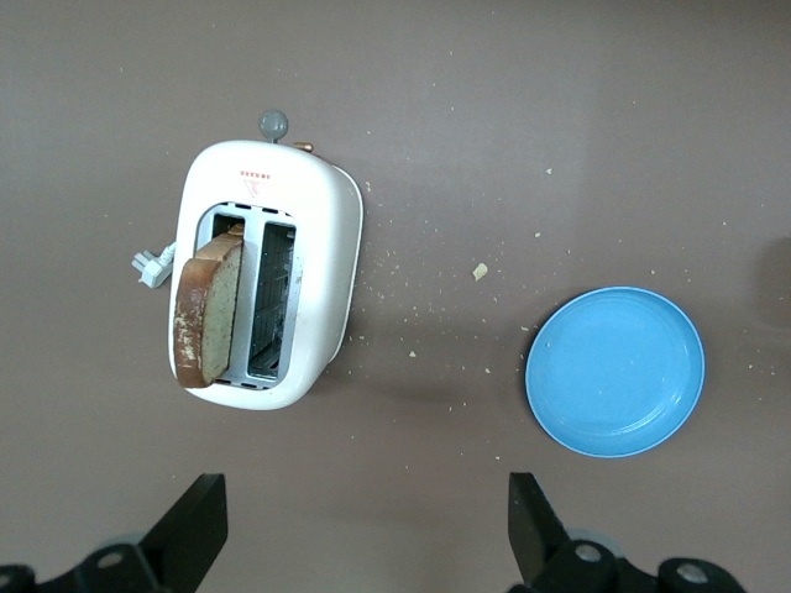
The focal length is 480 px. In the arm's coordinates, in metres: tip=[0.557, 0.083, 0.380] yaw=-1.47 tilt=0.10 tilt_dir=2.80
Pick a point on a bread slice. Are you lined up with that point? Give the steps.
Bread slice: at (210, 274)
Spot straight below the gripper: (405, 295)
Gap right in the picture ≈ -0.123 m
Gap up in the picture ≈ 0.053 m
Picture right, in the arm's axes = (cos(yaw), sin(yaw)) = (cos(-1.47), sin(-1.47)) = (0.101, -0.995)
Picture up, in the arm's axes = (-sin(yaw), cos(yaw)) = (0.995, 0.101)
Move = gap right × picture right + gap up × picture up = -0.123 × (0.101, -0.995) + 0.053 × (0.995, 0.101) = (0.040, 0.128) m
Target = tip + move = (0.557, 0.083) + (0.040, 0.128) = (0.597, 0.211) m
Distance to move = √(0.040² + 0.128²) = 0.134 m
Lined up (within 0.02 m)? 0.134 ≥ 0.02, so no
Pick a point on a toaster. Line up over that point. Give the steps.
Toaster: at (292, 206)
Spot straight below the gripper: (405, 295)
Gap right in the picture ≈ -0.082 m
Gap up in the picture ≈ 0.098 m
Picture right, in the arm's axes = (cos(yaw), sin(yaw)) = (cos(-1.47), sin(-1.47)) = (0.101, -0.995)
Picture up, in the arm's axes = (-sin(yaw), cos(yaw)) = (0.995, 0.101)
Move = gap right × picture right + gap up × picture up = -0.082 × (0.101, -0.995) + 0.098 × (0.995, 0.101) = (0.089, 0.091) m
Target = tip + move = (0.557, 0.083) + (0.089, 0.091) = (0.646, 0.174) m
Distance to move = √(0.089² + 0.091²) = 0.127 m
Lined up before the move (within 0.02 m)? 0.127 ≥ 0.02, so no
